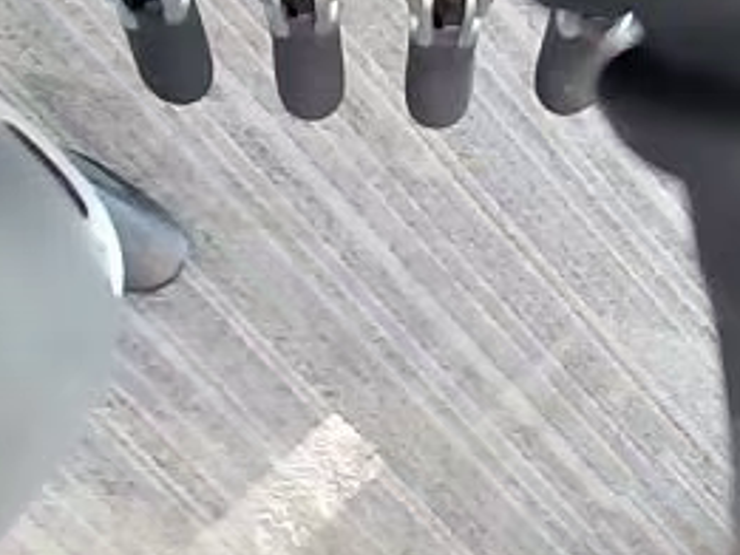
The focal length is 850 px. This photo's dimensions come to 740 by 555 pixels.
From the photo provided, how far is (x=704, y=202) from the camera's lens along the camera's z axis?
0.208 ft

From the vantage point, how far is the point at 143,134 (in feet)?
1.90

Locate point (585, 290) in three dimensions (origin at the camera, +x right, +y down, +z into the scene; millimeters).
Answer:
(165, 9, 644)

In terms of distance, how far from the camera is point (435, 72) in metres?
0.21

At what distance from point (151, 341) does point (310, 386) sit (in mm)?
112

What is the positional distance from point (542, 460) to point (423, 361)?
0.12m

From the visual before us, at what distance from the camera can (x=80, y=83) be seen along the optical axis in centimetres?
57.1

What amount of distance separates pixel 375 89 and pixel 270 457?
26.8cm

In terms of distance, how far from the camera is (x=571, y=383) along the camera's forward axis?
0.65 meters

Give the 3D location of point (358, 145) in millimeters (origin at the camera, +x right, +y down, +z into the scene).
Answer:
(-6, -94, 605)

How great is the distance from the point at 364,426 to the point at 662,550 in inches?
10.16

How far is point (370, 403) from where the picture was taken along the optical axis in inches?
24.47

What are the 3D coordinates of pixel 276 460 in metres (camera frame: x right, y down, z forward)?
(-0.063, 0.125, 0.614)

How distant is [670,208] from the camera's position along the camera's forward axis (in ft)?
2.14

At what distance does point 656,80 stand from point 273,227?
0.55m

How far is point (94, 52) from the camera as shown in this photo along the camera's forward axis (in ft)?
1.87

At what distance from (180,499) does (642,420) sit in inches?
13.55

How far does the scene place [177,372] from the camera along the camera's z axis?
0.60 metres
